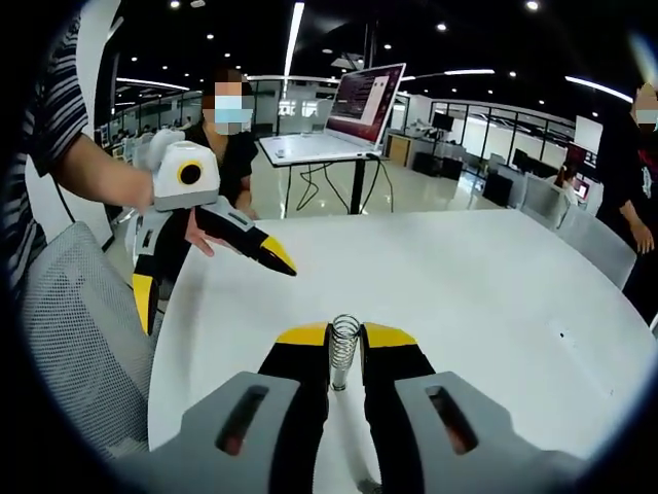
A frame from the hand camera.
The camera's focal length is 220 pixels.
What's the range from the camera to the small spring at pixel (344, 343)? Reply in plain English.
Along the camera's viewing axis, the small spring at pixel (344, 343) is 4.7 inches out.
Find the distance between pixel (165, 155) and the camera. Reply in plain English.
Pixel (165, 155) sits 5.9 inches from the camera.
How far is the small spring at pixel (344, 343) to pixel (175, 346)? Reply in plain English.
Taking depth into account, the small spring at pixel (344, 343) and pixel (175, 346) are 8.9 inches apart.
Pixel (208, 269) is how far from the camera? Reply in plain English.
From where the picture was taken, pixel (208, 269) is about 12.9 inches away.
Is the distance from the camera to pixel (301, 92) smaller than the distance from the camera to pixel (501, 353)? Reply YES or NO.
NO
